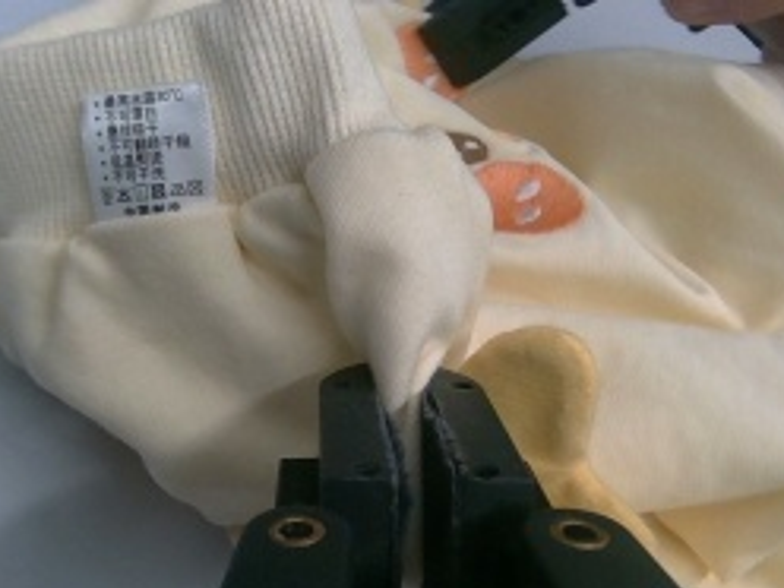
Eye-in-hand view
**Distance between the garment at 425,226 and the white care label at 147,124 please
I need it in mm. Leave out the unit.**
48

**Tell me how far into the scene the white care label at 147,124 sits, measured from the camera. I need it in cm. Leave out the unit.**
10.9

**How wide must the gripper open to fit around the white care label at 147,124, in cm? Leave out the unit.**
2.1

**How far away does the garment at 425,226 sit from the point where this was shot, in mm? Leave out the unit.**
101

